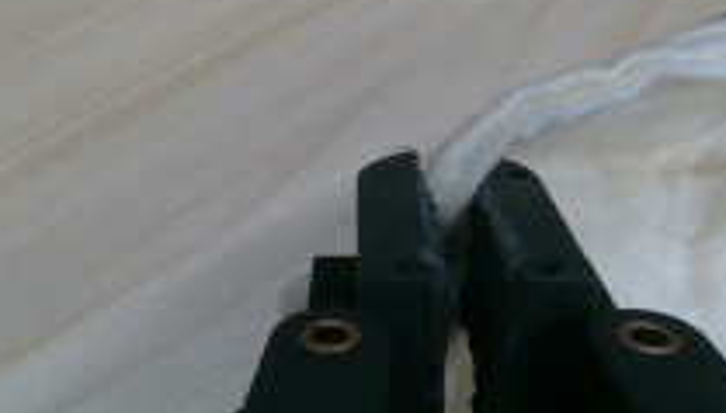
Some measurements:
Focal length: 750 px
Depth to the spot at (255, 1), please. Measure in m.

0.184 meters

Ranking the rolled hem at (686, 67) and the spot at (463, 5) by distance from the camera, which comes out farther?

the spot at (463, 5)

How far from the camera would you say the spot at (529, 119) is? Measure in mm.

147 millimeters

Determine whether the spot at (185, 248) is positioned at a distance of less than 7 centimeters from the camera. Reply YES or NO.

NO

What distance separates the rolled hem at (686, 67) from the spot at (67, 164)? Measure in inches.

5.2 inches

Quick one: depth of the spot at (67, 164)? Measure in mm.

160 millimeters

